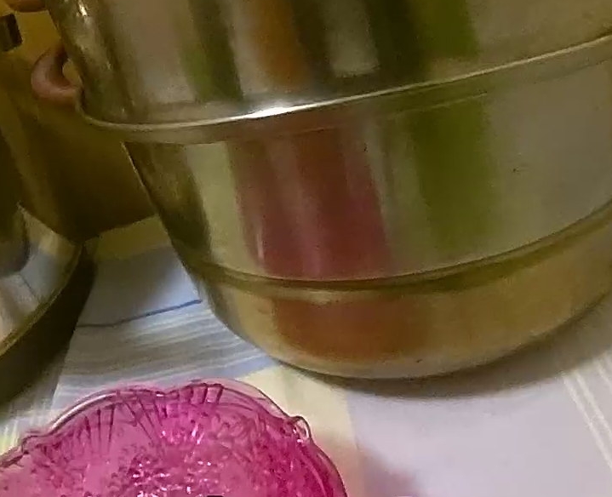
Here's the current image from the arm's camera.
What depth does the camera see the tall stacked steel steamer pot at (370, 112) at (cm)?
around 20.0 centimeters
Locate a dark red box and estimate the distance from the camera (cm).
not in the image
